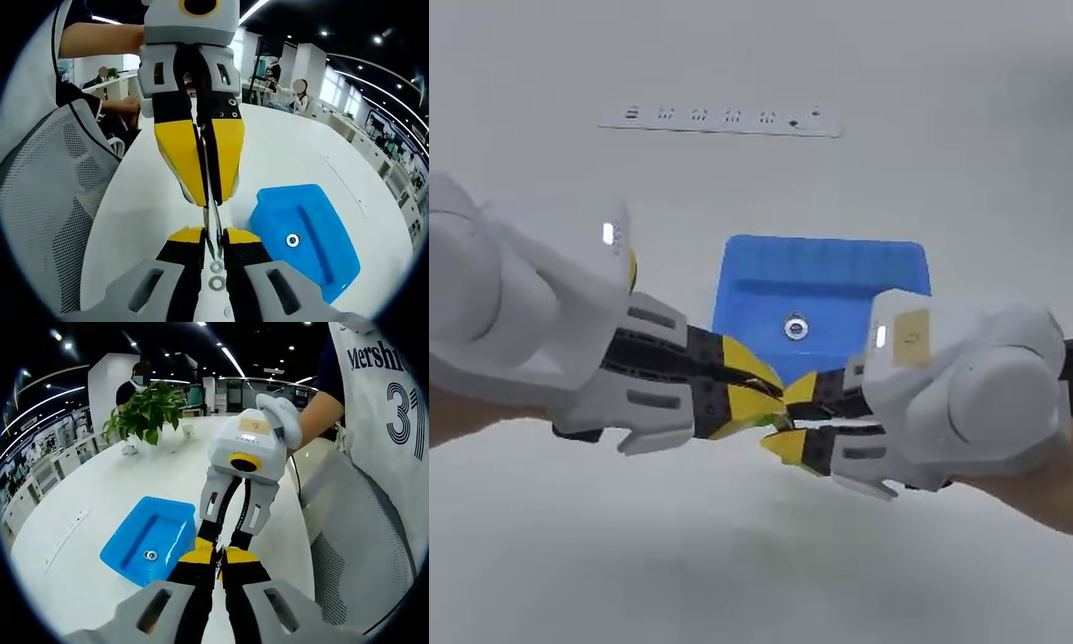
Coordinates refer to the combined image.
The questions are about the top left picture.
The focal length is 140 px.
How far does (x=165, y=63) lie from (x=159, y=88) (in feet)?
0.089

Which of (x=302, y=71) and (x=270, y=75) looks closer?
(x=270, y=75)

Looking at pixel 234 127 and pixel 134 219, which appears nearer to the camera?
pixel 234 127

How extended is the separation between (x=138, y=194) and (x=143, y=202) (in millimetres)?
17

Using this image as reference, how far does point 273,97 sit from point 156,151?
2.582 meters

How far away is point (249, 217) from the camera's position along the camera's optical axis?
0.191m

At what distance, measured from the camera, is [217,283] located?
11.4 cm

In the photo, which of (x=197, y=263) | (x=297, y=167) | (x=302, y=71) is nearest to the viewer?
(x=197, y=263)

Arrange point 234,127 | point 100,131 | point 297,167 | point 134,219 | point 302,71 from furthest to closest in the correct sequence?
point 302,71
point 297,167
point 100,131
point 134,219
point 234,127

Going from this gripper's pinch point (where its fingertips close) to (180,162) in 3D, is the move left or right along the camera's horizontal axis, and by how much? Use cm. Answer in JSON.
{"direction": "left", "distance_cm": 2.2}

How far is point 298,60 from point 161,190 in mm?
4886

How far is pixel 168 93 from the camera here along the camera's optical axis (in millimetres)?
73

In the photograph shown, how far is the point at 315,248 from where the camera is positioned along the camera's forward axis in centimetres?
14.7

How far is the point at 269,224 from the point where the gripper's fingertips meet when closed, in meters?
0.054

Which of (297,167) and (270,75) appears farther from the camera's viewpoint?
(270,75)

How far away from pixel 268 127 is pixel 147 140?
40.2 cm

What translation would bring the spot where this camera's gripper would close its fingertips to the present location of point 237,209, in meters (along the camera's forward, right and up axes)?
(0.075, 0.028, -0.005)

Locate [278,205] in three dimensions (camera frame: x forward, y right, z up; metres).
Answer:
(0.188, 0.091, -0.061)

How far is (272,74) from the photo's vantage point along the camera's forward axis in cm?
159.7

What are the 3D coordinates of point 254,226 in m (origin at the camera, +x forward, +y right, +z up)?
(0.174, 0.052, -0.084)

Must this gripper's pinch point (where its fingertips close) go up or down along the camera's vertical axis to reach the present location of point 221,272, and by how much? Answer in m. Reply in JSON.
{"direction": "down", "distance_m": 0.060}

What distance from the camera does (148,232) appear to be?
0.495 feet

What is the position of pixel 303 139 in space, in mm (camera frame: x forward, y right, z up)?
(467, 336, 97)

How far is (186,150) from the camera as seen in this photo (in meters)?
0.071

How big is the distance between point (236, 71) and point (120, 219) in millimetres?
218

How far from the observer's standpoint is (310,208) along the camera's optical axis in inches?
7.46

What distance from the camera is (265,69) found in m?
1.485
